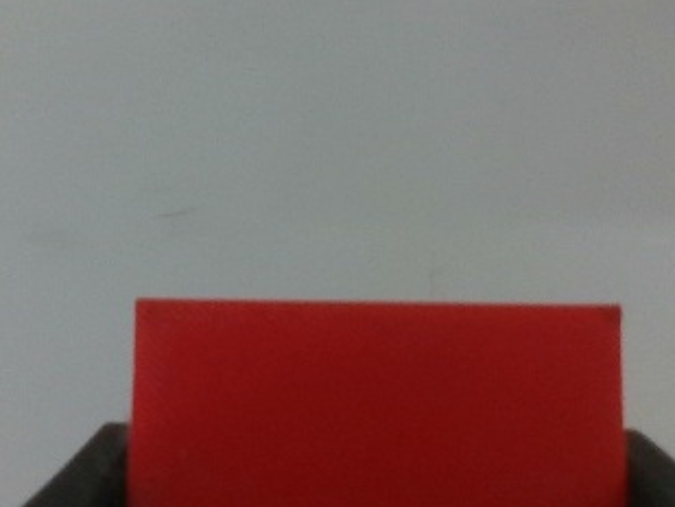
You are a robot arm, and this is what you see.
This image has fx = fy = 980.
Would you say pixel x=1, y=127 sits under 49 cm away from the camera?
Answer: Yes.
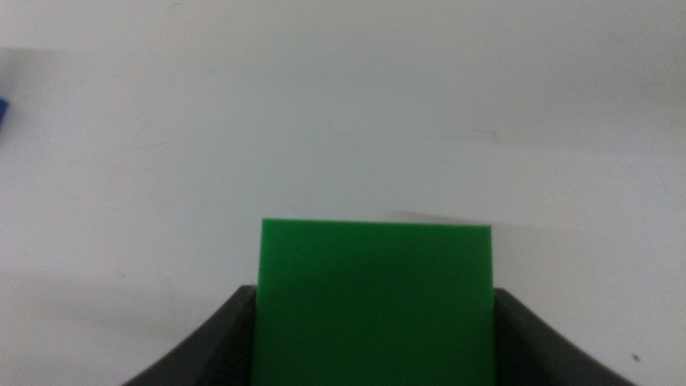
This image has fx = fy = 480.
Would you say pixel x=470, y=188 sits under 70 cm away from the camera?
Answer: Yes.
